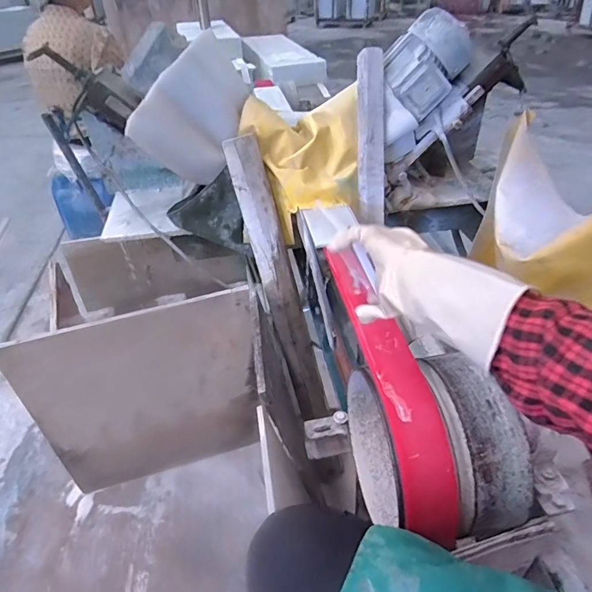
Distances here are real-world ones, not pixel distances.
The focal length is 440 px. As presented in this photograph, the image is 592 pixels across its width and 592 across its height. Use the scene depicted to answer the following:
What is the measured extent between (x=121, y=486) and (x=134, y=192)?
85.4 cm

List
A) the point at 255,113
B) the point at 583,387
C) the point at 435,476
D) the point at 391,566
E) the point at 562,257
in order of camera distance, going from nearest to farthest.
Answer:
the point at 583,387 < the point at 391,566 < the point at 435,476 < the point at 562,257 < the point at 255,113

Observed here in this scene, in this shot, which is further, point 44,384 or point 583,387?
point 44,384

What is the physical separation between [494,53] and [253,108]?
0.584 meters

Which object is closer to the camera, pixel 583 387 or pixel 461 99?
pixel 583 387

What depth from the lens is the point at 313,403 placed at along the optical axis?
3.847ft

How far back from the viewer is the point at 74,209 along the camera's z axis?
1.971m

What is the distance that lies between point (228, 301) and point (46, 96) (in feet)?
4.529

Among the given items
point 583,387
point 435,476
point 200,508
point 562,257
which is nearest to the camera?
point 583,387

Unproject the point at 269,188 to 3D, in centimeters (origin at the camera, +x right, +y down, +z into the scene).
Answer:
(-5.9, -24.3, 99.1)

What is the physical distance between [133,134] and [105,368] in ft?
1.775

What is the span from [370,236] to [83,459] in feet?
3.552

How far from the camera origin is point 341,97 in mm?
987

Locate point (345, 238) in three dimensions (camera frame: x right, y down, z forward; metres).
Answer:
(0.056, -0.064, 0.488)

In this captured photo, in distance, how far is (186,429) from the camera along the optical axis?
1244 millimetres

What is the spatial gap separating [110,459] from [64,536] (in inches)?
8.82

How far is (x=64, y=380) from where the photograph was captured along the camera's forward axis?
1.016 m

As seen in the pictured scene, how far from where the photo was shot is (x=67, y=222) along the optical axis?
200.3cm

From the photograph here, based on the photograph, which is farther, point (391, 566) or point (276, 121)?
point (276, 121)

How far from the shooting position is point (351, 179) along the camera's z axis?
1003 millimetres

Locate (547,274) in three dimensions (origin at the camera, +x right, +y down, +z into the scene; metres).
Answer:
(0.501, -0.043, 0.873)

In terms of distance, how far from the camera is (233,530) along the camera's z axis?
1.168m

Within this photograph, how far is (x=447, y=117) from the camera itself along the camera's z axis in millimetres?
1010
